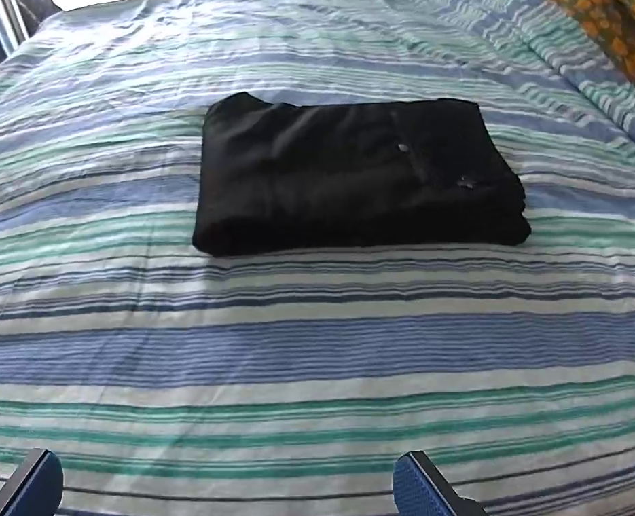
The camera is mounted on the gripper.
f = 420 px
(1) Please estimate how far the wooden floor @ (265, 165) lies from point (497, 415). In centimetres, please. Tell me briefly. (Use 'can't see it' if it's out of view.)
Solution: can't see it
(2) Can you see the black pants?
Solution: yes
